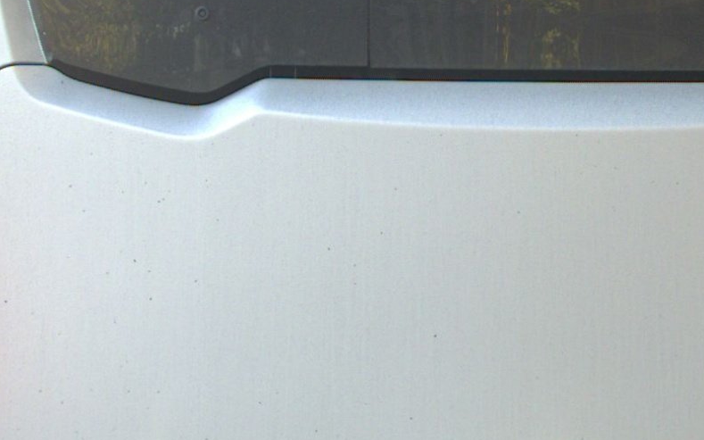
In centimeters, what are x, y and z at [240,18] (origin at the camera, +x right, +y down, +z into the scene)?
(-21, -37, 572)

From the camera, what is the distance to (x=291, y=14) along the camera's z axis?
5728 millimetres

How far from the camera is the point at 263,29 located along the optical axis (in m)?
5.72

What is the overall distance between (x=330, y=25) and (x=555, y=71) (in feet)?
1.41

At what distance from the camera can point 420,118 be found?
5696 millimetres

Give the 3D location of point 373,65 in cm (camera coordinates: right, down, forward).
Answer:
(4, -29, 577)

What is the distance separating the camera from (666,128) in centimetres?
570

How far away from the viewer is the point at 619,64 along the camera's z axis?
572 cm

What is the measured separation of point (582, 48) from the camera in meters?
5.73

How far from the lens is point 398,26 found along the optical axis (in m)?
5.73

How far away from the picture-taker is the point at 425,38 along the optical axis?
5.79m

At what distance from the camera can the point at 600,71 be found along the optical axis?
5733mm

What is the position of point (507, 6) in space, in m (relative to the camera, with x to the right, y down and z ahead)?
(0.29, -0.39, 5.70)
